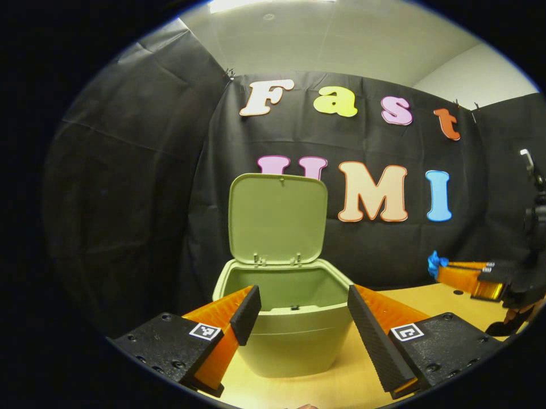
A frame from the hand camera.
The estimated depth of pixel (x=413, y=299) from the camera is 16.2 in.
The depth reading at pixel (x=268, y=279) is 13.0 in.
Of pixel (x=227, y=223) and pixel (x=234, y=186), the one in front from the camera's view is pixel (x=234, y=186).
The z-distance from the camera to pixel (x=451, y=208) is 21.3 in.
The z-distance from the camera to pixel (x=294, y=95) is 30.2 in.
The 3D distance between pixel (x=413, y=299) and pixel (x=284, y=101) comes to 45.2 in.
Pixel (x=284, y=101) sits 30.5 in from the camera.
